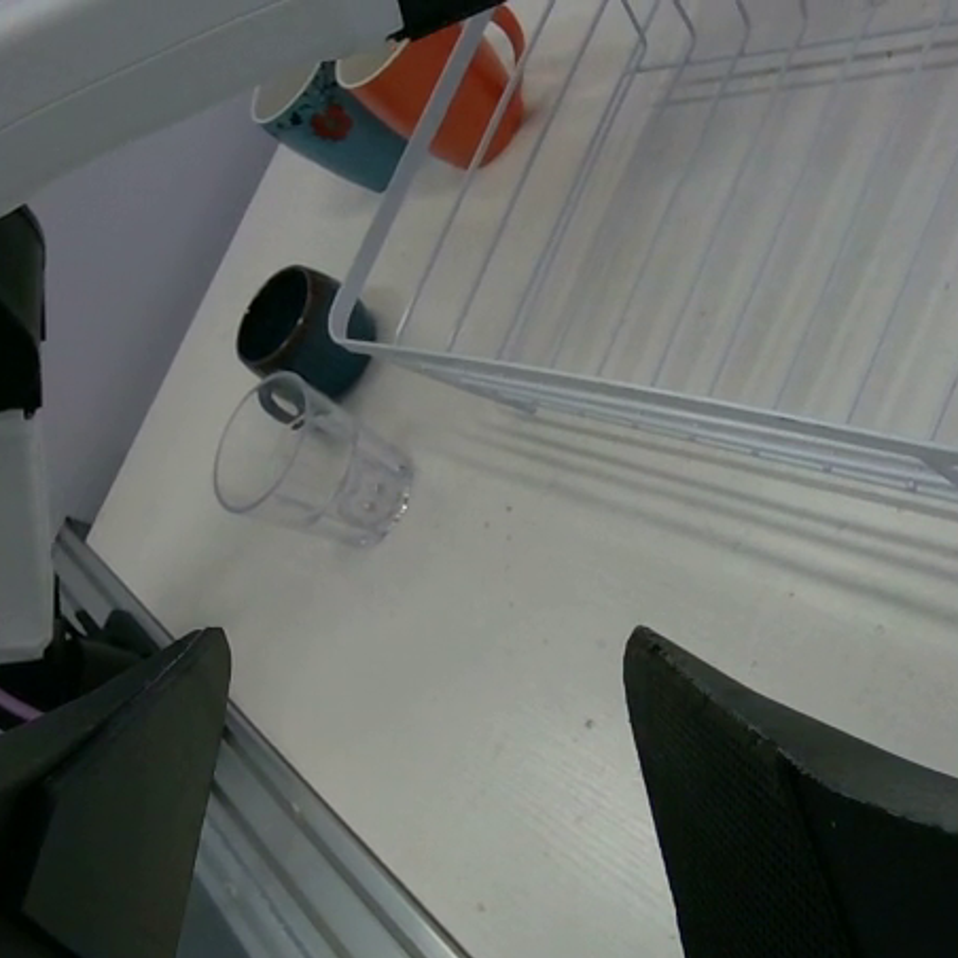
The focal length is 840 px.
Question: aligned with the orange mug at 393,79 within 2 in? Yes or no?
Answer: No

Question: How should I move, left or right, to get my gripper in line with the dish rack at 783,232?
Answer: For the dish rack at 783,232, it's right.

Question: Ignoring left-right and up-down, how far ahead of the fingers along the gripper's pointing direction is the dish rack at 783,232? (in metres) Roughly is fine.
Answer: Still 0.26 m.

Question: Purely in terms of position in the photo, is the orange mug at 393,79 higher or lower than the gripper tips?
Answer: The orange mug at 393,79 is higher in the photo.

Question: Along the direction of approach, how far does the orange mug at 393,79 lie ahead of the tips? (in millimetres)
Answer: 424 mm forward.

